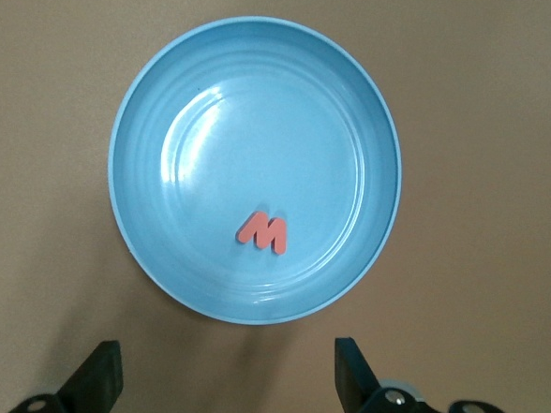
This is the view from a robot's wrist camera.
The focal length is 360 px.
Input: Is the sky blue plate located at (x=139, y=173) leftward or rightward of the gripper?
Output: left
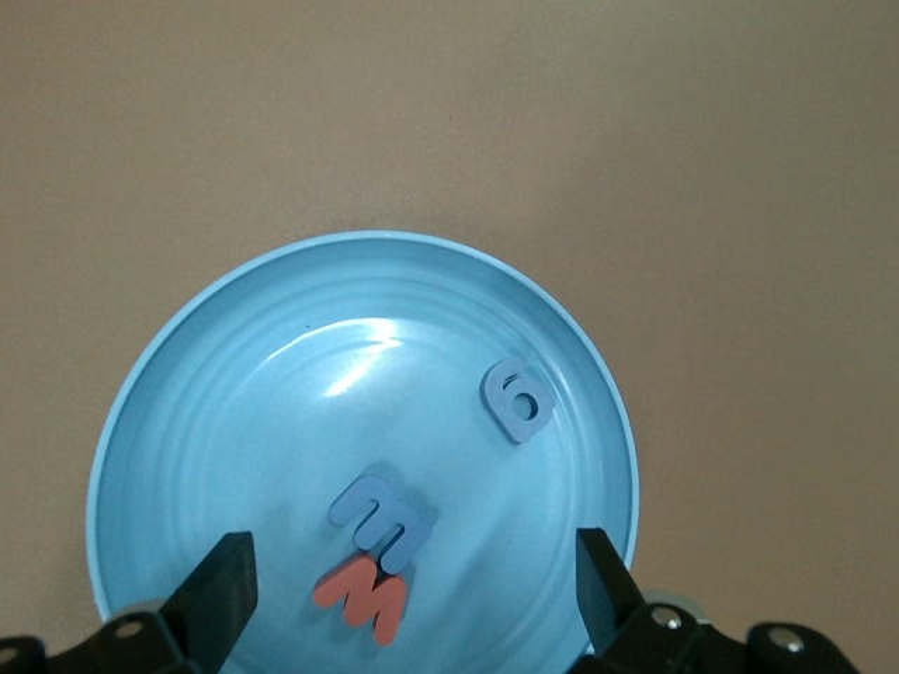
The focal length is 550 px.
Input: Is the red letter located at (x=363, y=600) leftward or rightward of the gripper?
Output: left
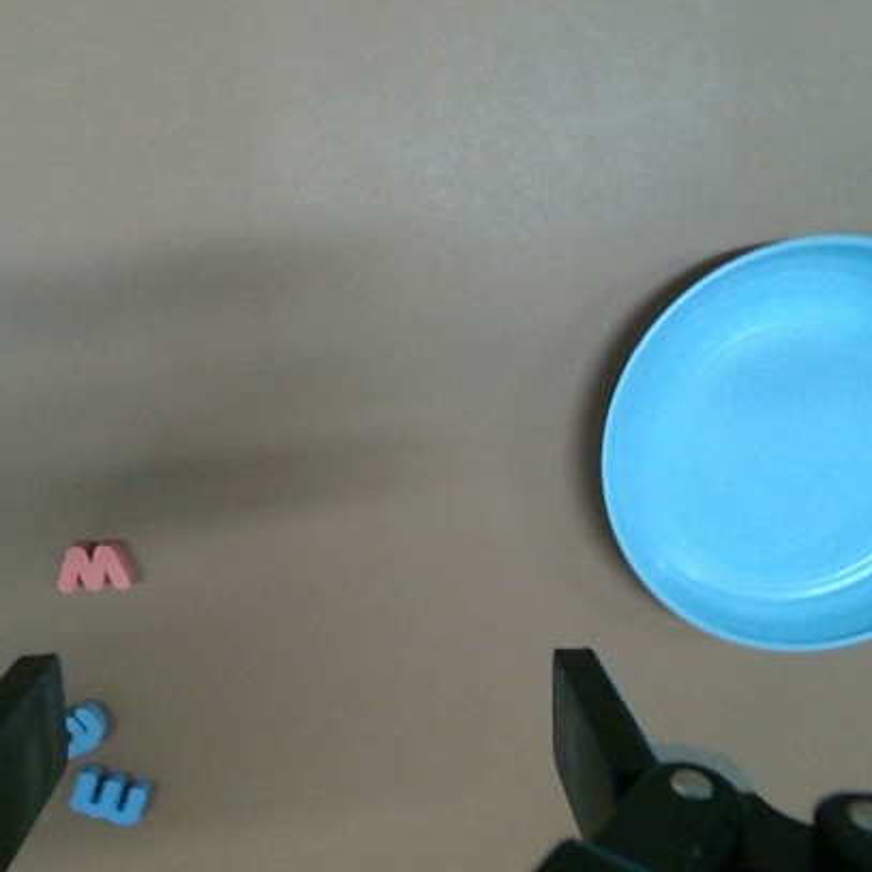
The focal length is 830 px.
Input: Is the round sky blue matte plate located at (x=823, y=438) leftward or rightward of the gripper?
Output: right
